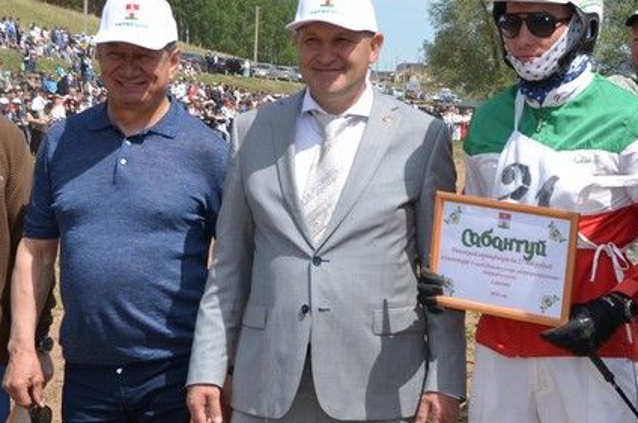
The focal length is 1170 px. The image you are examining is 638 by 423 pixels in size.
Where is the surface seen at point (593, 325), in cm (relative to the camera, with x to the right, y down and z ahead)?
(80, 33, 334)

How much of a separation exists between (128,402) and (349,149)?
1.16m

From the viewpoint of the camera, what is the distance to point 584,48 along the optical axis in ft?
11.9

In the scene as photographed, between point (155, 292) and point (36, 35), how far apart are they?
220 ft

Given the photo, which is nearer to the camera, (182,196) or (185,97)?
(182,196)

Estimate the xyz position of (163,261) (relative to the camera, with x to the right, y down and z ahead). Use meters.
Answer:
(-0.52, 0.17, 4.04)

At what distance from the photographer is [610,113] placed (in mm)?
3559

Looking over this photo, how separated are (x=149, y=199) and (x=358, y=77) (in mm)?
825

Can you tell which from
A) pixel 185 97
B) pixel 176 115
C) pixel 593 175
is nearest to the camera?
pixel 593 175

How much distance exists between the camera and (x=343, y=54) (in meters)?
3.76

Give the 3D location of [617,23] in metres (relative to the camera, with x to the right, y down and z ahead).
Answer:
(12.42, -7.87, 48.03)

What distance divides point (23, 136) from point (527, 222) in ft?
6.89

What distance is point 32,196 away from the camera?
166 inches

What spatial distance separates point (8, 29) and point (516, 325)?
66.0 metres

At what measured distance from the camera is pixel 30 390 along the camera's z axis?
4210 mm

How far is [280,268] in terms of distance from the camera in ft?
12.4

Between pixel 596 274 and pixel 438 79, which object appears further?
pixel 438 79

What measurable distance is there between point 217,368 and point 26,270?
2.74ft

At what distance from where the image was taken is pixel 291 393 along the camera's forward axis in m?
3.72

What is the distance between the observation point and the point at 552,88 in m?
3.62

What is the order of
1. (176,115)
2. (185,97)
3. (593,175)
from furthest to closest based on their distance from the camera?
1. (185,97)
2. (176,115)
3. (593,175)

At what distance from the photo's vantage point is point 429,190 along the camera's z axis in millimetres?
3807
